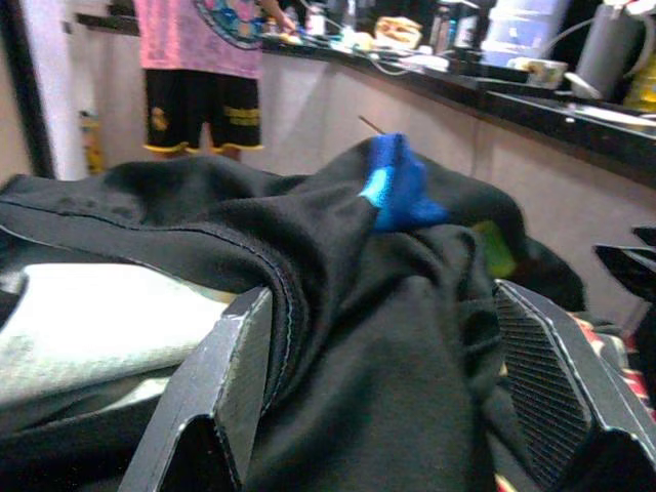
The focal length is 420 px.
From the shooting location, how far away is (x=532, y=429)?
0.085 m

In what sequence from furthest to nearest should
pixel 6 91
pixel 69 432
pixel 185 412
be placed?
pixel 6 91 → pixel 69 432 → pixel 185 412

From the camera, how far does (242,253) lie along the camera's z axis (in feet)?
0.384

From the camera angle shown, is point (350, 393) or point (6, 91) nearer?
point (350, 393)

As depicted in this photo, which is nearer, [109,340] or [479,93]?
[109,340]

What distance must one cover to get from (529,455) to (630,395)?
0.025 metres

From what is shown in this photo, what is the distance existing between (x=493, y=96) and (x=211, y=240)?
2.959 ft

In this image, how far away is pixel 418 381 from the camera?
11.8 cm

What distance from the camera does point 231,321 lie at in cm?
8.6

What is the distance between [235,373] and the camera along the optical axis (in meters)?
0.076

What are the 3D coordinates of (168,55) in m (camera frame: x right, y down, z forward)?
(-0.418, -0.486, 1.052)

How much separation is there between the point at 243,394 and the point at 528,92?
1.024 meters

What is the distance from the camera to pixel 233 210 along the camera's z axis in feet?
0.429

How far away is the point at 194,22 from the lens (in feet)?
3.398

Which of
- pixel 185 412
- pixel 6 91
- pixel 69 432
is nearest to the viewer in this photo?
pixel 185 412

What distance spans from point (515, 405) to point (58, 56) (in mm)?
1215

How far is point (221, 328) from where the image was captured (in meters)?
0.084

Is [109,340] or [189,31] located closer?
[109,340]

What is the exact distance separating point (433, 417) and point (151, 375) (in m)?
0.073

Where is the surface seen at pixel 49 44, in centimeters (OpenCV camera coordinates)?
(-64.8, -46.3, 94.3)

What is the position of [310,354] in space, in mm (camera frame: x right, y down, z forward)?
(-6, 30, 114)

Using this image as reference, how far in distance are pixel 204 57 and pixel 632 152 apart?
968 mm

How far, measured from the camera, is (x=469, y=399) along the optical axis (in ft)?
0.391
